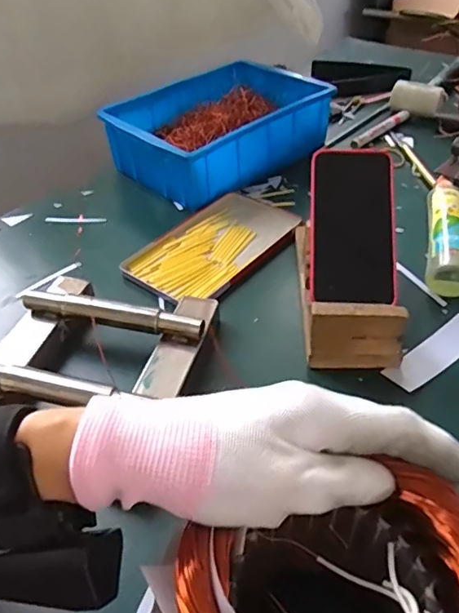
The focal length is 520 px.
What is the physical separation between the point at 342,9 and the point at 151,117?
123.2 cm

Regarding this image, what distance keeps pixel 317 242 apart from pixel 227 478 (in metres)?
0.345

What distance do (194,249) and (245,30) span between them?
1.619 feet

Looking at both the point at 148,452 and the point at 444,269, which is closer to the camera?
the point at 148,452

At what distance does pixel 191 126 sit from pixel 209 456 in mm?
610

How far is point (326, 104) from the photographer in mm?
743

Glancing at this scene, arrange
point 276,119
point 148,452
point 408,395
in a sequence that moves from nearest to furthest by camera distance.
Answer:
1. point 148,452
2. point 408,395
3. point 276,119

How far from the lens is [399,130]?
796 millimetres

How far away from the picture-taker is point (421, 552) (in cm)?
23.7

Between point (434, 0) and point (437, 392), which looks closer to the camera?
point (437, 392)

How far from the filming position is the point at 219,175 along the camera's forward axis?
2.154 feet

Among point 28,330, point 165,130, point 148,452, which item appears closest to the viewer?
point 148,452

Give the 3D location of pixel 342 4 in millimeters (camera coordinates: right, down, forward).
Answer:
(359, -962, 1664)

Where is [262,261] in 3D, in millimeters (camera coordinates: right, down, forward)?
(37, -50, 583)

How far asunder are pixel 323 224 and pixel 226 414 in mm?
334

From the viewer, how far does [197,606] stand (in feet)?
0.665

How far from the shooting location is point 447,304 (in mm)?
525

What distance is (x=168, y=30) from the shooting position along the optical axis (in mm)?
1018

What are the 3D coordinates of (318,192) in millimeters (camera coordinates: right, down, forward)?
(89, -114, 519)

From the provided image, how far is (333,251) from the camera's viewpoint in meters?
0.504

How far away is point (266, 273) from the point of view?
23.19 inches

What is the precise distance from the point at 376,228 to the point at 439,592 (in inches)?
13.63

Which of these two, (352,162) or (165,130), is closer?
(352,162)
